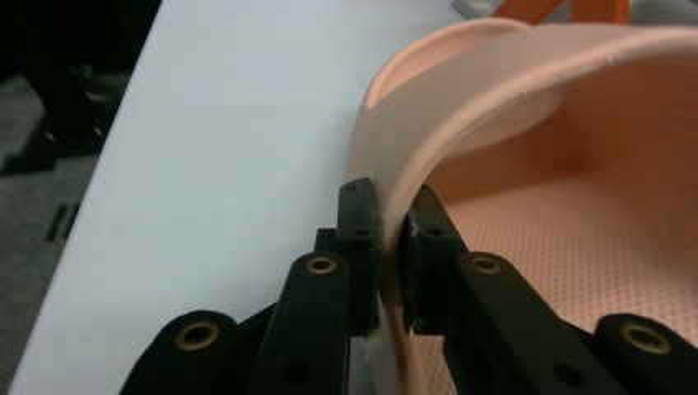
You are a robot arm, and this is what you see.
Looking through the camera, the point at 158,325 is about 13.1 cm away.
The camera sees the point at 343,144 at a depth of 20.0 cm.
The straight-line distance between the point at 76,320 and the point at 158,325 is 3.1 cm.
From the viewpoint of this photo, the point at 76,320 is 13.1 cm away.
